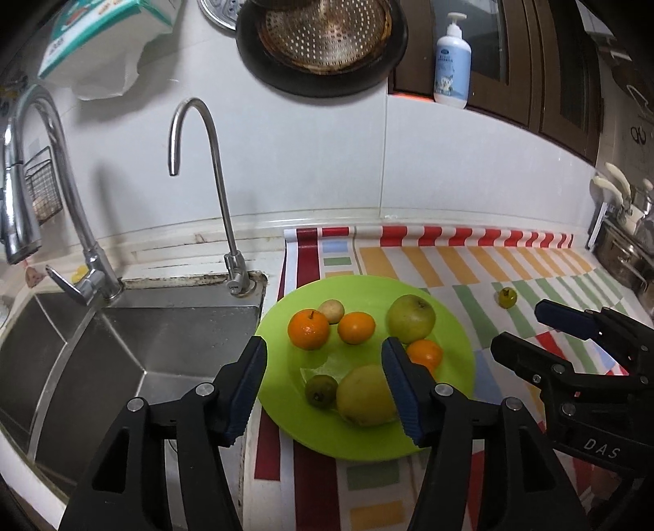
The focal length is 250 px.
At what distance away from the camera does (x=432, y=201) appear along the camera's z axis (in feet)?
1.279

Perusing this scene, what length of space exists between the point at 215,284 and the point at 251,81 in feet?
1.005

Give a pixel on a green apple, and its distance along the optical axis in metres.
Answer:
[411,318], 0.224 metres

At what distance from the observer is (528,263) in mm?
375

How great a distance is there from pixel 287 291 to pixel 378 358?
15.1 cm

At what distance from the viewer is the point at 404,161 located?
347mm

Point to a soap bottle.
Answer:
(451, 61)

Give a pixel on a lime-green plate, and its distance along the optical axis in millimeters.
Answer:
[449, 335], 240 millimeters

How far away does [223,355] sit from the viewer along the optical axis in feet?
0.879

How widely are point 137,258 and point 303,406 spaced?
42.8cm

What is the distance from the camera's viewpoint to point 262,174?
0.348 m

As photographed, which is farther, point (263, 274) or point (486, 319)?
point (263, 274)

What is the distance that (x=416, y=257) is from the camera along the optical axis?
15.19 inches

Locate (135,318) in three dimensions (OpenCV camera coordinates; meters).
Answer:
(-0.296, 0.064, 0.309)

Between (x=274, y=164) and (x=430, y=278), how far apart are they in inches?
11.17

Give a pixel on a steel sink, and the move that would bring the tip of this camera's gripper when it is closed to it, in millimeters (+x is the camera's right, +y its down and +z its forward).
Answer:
[163, 338], offset (-217, 48, 152)

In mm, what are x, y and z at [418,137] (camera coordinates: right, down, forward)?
(145, -214, 322)

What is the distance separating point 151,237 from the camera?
0.382 metres

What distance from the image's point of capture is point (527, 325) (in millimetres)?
256

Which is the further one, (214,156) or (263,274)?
(263,274)

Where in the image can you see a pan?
[323,41]

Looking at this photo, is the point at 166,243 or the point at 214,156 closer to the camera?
the point at 214,156

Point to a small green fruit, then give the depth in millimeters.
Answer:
[320,390], 182 millimeters
